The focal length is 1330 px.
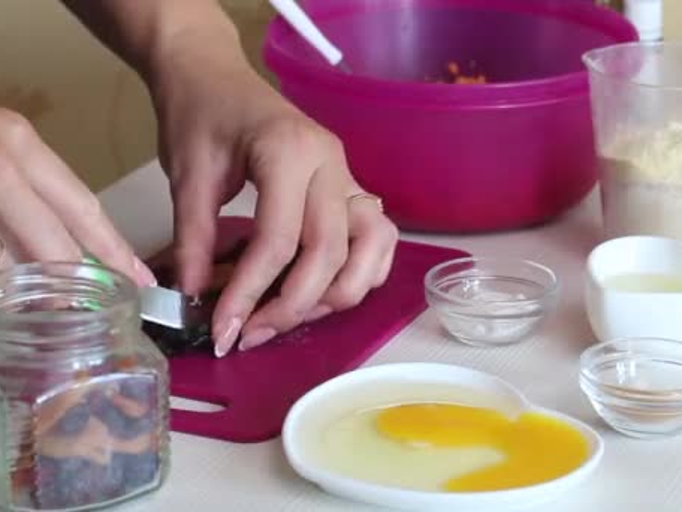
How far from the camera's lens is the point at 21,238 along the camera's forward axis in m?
0.66

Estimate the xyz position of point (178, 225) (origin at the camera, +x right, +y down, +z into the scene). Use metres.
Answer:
(-0.10, -0.02, 0.81)

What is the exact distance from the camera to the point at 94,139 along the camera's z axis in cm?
145

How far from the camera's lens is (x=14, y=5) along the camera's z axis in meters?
1.32

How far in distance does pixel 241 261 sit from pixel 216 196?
7 cm

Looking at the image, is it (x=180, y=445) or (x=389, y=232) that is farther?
(x=389, y=232)

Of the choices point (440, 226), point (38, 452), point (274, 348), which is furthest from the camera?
point (440, 226)

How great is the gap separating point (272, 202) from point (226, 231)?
0.13 meters

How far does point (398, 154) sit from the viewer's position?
0.89 m

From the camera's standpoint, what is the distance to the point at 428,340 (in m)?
0.78

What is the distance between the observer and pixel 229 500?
613mm

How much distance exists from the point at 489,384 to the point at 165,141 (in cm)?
30

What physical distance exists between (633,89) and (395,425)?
318mm

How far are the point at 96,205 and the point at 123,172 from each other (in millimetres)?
823

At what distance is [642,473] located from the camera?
2.07ft

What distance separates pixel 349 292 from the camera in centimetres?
78

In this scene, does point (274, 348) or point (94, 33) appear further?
point (94, 33)

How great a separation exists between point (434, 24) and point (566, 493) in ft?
1.69

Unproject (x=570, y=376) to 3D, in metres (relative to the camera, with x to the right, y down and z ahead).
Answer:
(0.13, 0.07, 0.73)

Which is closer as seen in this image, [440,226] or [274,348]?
[274,348]

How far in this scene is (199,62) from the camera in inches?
34.5

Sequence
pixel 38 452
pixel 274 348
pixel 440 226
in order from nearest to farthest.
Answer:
pixel 38 452
pixel 274 348
pixel 440 226

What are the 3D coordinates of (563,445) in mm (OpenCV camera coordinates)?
(105, 90, 632)
